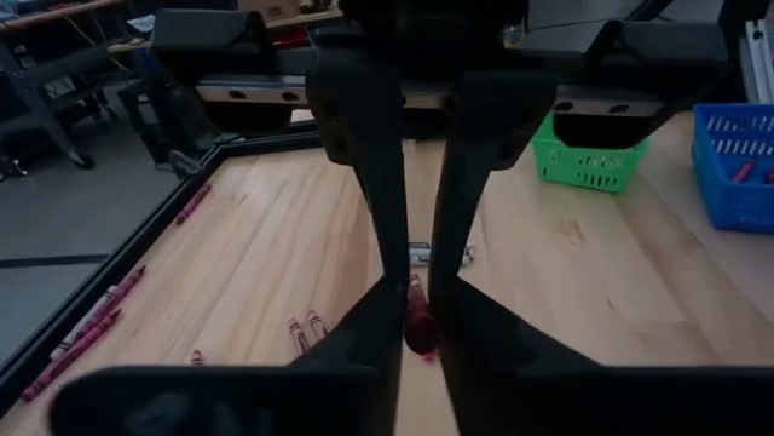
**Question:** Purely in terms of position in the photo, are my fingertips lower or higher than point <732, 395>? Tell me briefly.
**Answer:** The fingertips are higher in the photo.

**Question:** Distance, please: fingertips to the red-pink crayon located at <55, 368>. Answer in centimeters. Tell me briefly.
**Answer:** Roughly 37.8 centimetres.

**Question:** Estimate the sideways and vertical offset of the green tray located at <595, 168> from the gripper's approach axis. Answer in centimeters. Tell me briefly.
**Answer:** It's 20.4 centimetres to the right and 3.2 centimetres down.

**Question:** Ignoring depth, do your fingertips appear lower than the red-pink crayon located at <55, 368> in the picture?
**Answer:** No.

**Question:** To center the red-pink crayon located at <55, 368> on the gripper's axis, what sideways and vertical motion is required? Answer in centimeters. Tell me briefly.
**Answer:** You'd move 29.2 centimetres to the left and 17.2 centimetres down.

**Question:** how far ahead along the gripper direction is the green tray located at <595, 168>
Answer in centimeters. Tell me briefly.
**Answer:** About 30.6 centimetres along the axis.

